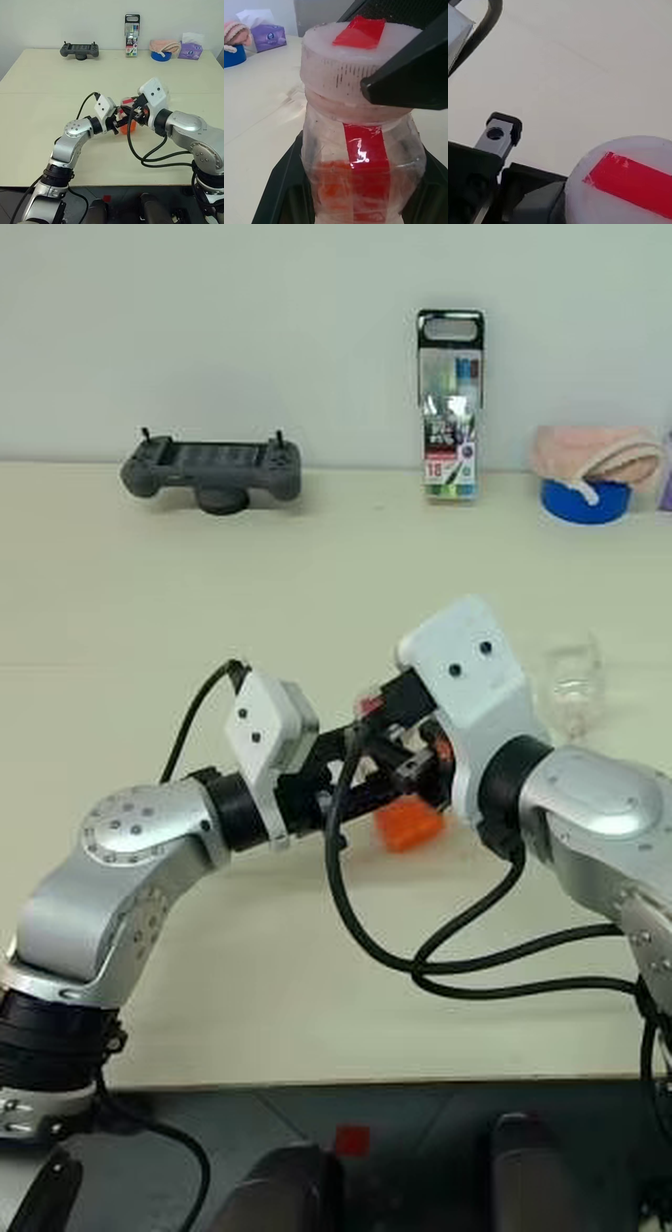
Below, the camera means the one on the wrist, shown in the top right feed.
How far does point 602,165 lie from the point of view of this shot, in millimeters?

95 mm

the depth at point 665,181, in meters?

0.09 m

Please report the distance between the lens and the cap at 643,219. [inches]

3 in

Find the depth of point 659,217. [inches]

3 in

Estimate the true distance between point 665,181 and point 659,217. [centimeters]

1 cm

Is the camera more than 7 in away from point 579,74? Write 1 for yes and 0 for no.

1

